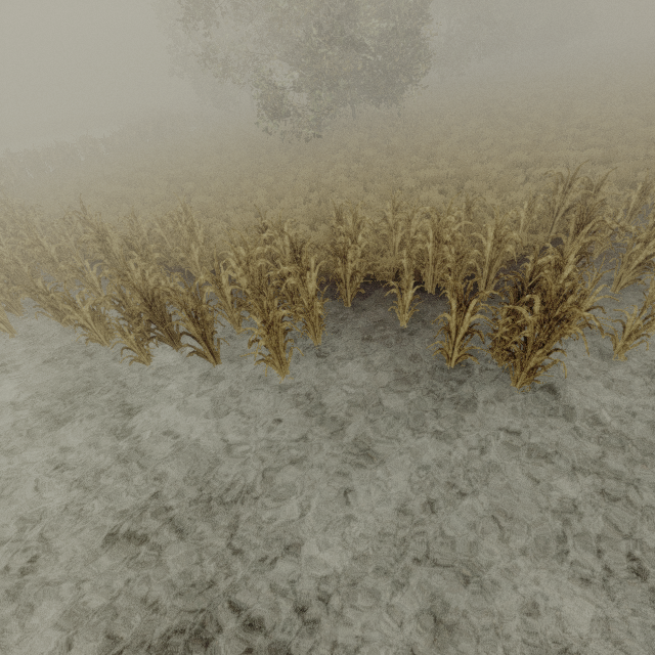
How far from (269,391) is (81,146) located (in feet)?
105

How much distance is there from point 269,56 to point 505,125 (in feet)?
45.8

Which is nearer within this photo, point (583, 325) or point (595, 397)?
point (595, 397)

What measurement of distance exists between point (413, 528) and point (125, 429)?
4.97 m

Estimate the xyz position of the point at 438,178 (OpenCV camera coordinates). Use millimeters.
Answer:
(4082, -5474, 12039)

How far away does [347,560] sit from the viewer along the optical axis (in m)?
3.90

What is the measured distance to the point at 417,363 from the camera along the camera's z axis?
6043 mm

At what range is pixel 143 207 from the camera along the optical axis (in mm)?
14430

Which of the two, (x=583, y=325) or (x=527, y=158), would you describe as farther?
(x=527, y=158)

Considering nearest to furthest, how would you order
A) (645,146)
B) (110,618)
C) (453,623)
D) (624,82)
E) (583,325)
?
(453,623) → (110,618) → (583,325) → (645,146) → (624,82)

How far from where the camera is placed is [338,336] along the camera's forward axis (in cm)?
686

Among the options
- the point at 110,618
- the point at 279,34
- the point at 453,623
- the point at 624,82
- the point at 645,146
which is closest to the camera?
the point at 453,623

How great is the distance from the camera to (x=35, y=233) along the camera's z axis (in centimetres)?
873

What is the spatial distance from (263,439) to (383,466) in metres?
1.92

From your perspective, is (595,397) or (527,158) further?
(527,158)

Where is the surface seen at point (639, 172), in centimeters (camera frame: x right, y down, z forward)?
(999, -497, 1050)

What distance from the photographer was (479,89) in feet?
93.3

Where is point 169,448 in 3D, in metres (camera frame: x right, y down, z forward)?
(-2.58, 1.98, 5.34)

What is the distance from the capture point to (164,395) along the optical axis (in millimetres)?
6238

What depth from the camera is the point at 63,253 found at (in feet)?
32.7

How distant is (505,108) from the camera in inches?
824
